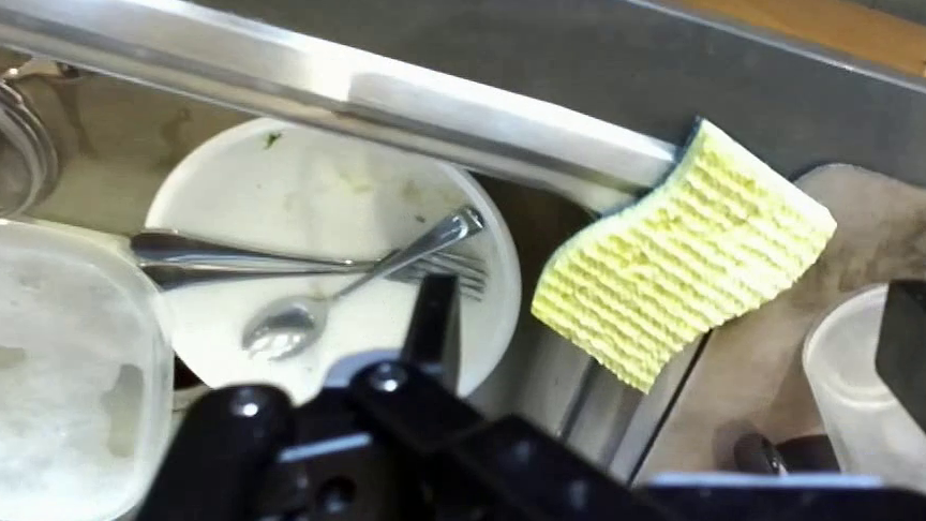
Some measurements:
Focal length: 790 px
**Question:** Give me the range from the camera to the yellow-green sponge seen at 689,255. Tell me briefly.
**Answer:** Roughly 31.3 centimeters.

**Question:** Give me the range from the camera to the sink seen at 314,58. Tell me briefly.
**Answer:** Roughly 28.9 centimeters.

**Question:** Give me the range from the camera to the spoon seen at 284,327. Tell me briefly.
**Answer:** Roughly 47.0 centimeters.

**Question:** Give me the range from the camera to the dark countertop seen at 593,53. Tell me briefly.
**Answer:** Roughly 29.8 centimeters.

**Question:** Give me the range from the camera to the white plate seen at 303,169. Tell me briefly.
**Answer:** Roughly 43.9 centimeters.

